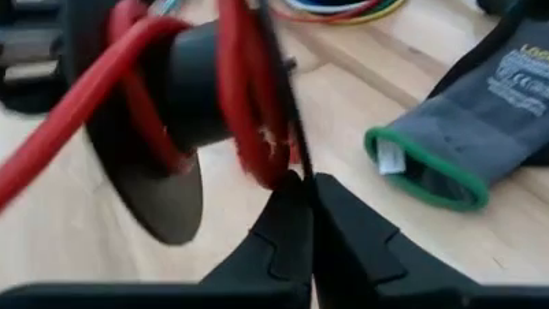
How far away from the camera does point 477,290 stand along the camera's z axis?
4.1 centimetres

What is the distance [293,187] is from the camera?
0.312 ft

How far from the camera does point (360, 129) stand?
0.32 metres

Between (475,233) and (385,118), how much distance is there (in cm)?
10.7

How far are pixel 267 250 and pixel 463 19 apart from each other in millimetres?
382

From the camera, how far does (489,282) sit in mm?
227

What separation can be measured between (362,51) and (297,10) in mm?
100

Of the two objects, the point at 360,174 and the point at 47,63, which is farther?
the point at 360,174

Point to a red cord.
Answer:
(88, 93)

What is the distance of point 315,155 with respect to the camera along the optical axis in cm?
31.0

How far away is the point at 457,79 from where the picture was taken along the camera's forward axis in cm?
30.8

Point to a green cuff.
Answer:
(464, 204)

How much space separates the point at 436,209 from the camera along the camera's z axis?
0.857ft

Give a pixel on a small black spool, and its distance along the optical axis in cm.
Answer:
(189, 85), 10.7 cm

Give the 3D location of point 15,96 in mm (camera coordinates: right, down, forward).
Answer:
(-91, -20, 153)

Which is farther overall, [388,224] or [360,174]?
[360,174]

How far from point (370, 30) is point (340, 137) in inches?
5.50

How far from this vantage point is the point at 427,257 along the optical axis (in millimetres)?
67

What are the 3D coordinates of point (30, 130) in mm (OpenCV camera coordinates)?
(-227, -22, 407)

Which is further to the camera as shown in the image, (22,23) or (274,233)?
(22,23)
